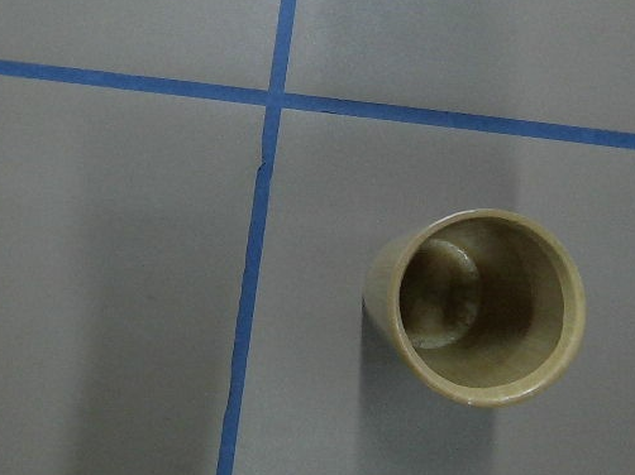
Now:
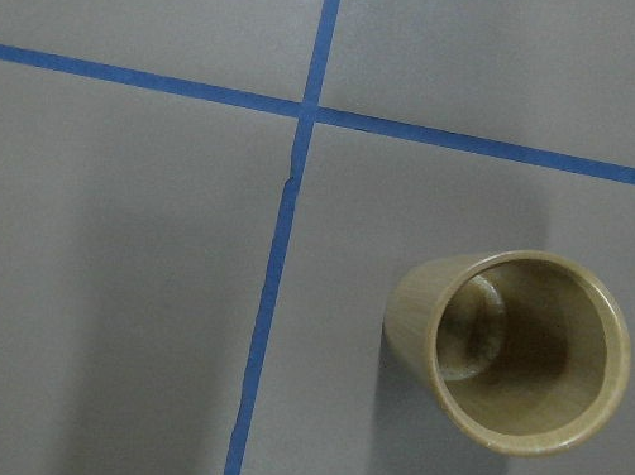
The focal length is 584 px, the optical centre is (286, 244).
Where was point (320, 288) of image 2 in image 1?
[299, 269]
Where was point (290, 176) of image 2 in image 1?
[262, 162]
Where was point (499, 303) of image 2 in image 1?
[472, 270]
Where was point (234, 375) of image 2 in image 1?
[222, 359]
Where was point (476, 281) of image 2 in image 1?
[446, 248]
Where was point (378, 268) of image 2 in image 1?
[354, 245]
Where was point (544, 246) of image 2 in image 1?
[514, 212]
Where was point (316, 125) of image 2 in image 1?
[284, 111]
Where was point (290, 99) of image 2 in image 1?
[256, 87]
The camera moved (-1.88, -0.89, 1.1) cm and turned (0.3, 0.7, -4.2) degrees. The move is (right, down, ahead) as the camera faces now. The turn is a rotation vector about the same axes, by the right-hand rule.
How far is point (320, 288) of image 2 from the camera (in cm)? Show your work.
Same point in image 1: (299, 269)
Lens distortion: small
Corrected for the turn = (299, 269) rotated by (-0.3, -0.7, 4.2) degrees = (290, 273)
Parallax in x = 290 - 320 = -30 px
Pixels from centre = 290 - 286 = 4 px
Depth = (focal length · move right - pixels from centre · move ahead) / parallax = (584 · (-1.88) - 4 · 1.1) / (-30) = (-1097.92 - 4.4) / (-30) = -1102.32 / (-30) = 36.7 cm
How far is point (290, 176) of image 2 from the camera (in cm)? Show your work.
Same point in image 1: (262, 162)
Lens distortion: small
Corrected for the turn = (262, 162) rotated by (-0.3, -0.7, 4.2) degrees = (261, 163)
Parallax in x = 261 - 290 = -29 px
Pixels from centre = 261 - 286 = -25 px
Depth = (focal length · move right - pixels from centre · move ahead) / parallax = (584 · (-1.88) - (-25) · 1.1) / (-29) = (-1097.92 - (-27.5)) / (-29) = -1070.42 / (-29) = 36.9 cm
